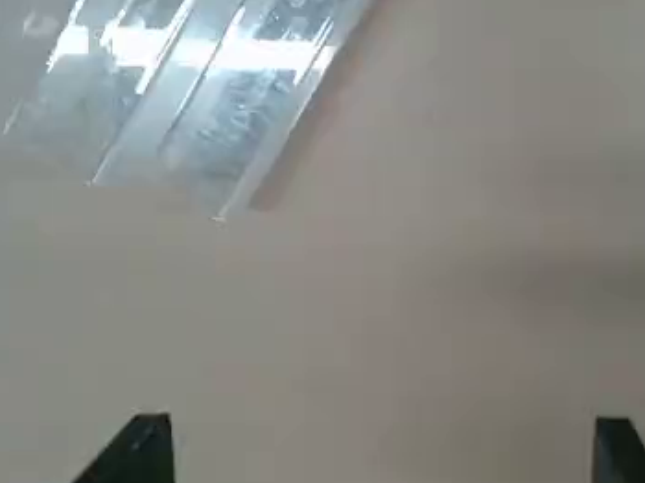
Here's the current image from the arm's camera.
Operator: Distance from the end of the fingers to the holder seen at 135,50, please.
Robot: The gap is 0.389 metres.
